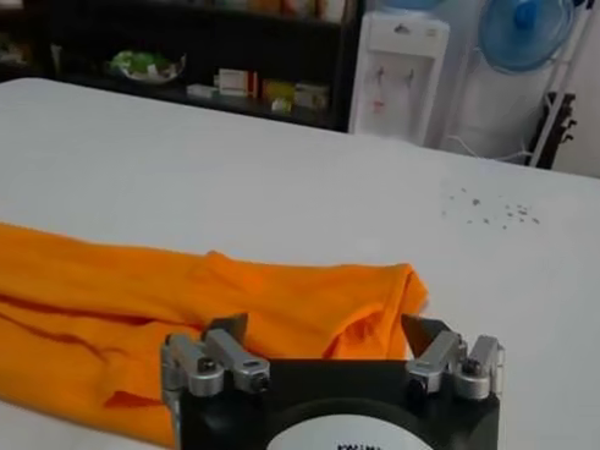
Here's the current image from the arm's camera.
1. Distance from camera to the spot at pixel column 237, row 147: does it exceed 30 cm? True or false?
true
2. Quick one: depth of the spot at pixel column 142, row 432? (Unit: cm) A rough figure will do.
23 cm
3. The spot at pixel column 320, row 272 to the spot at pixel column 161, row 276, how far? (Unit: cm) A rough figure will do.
14 cm
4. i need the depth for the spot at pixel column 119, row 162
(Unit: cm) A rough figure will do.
53 cm
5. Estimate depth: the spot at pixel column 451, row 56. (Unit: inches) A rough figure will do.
63 in
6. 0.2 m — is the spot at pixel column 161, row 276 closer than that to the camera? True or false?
false
